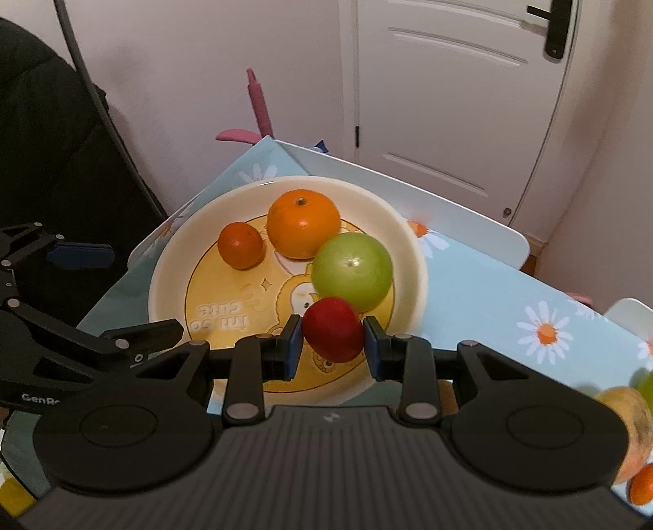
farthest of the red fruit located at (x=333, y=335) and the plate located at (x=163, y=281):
The plate
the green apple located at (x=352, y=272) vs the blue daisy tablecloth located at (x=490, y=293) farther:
The blue daisy tablecloth
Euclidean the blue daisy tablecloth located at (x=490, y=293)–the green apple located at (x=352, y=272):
0.12 m
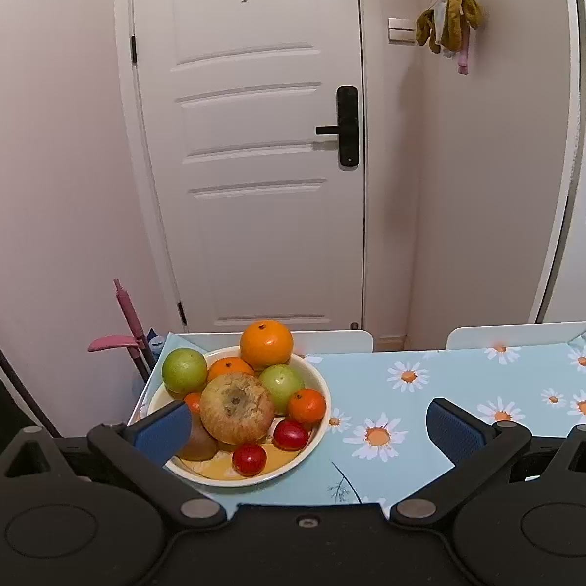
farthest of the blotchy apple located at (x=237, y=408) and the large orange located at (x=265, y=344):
The large orange
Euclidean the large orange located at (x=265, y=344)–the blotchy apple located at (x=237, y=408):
0.09 m
